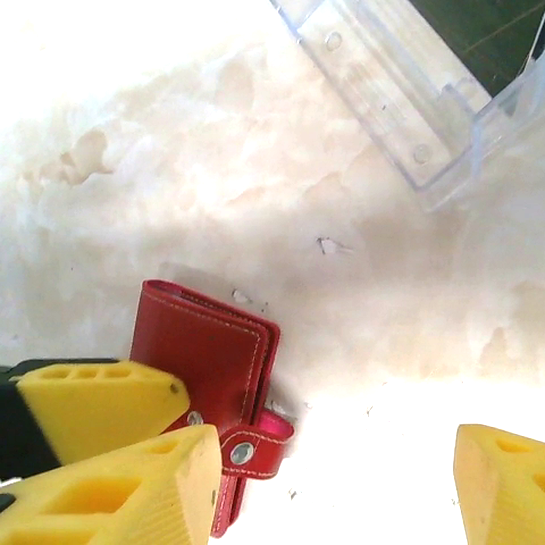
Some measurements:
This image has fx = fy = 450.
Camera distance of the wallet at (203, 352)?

0.195 m.

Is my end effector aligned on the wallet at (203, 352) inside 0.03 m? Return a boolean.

False

